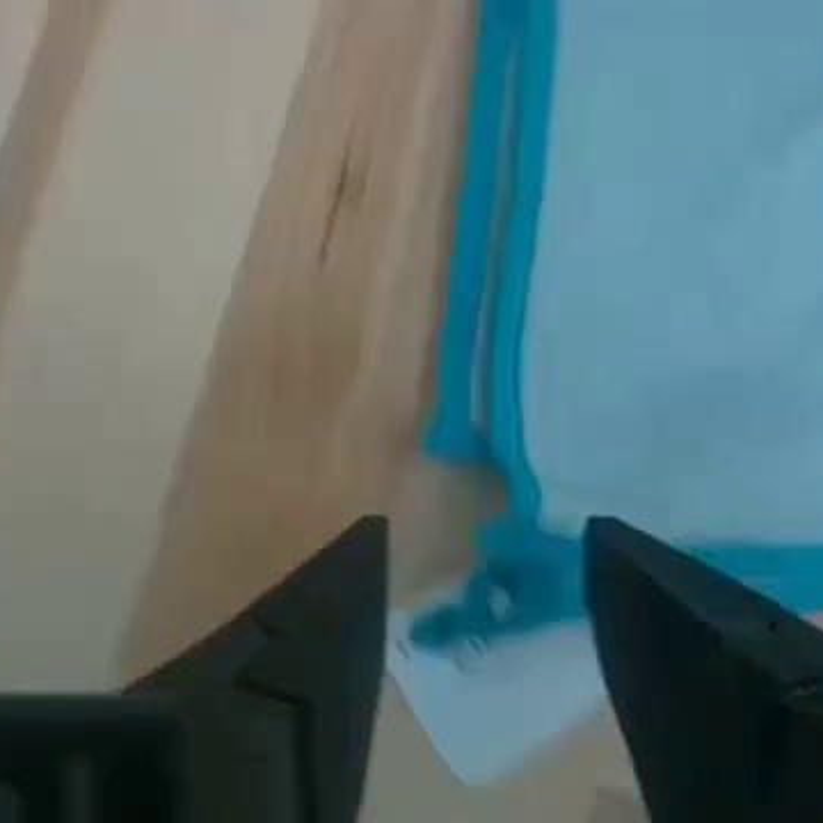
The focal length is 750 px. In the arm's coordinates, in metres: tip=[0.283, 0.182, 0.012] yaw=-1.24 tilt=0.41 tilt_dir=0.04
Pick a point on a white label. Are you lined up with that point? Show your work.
White label: pixel (472, 652)
Where the gripper would land: (458, 522)
Error right in the picture ≈ 0.003 m
Error up in the picture ≈ -0.023 m
Picture right, in the arm's axes = (cos(yaw), sin(yaw)) = (cos(-1.24), sin(-1.24)) = (0.325, -0.946)
Picture up, in the arm's axes = (-sin(yaw), cos(yaw)) = (0.946, 0.325)
Move = error right × picture right + error up × picture up = 0.003 × (0.325, -0.946) + (-0.023) × (0.946, 0.325) = (-0.021, -0.010) m
Goal = tip + move = (0.283, 0.182) + (-0.021, -0.010) = (0.262, 0.172) m
Length of the move = √((-0.021)² + (-0.010)²) = 0.023 m
Lined up (within 0.02 m)? 0.023 ≥ 0.02, so no
